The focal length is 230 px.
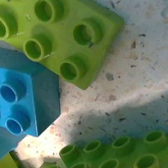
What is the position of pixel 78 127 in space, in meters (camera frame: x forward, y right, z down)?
(0.120, -0.003, 0.023)

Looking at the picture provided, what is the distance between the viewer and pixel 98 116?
0.363ft

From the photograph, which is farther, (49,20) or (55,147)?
(55,147)

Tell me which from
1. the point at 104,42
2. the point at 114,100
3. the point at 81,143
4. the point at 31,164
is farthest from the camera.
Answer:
the point at 31,164

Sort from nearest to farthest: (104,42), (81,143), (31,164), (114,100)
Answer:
(104,42)
(114,100)
(81,143)
(31,164)

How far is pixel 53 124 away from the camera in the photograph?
0.127 metres

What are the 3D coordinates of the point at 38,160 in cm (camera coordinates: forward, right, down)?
(14.6, -2.8, 4.8)

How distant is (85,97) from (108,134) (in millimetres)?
22

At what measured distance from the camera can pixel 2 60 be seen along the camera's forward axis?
0.105 m

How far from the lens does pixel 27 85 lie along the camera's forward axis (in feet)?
0.315

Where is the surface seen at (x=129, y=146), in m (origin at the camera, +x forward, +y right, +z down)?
(0.099, 0.020, 0.028)

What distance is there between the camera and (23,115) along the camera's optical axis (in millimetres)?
102

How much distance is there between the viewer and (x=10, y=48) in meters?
0.117

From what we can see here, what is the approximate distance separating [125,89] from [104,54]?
0.066 feet

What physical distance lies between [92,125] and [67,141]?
0.022 meters

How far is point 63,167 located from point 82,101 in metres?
0.034

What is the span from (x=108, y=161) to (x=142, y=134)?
21 millimetres

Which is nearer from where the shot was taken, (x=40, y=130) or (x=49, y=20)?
(x=49, y=20)

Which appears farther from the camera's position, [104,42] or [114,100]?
[114,100]

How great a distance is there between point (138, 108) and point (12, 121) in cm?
5.5

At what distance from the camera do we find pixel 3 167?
0.471ft

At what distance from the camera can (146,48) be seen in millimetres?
86

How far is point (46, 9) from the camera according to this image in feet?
0.287
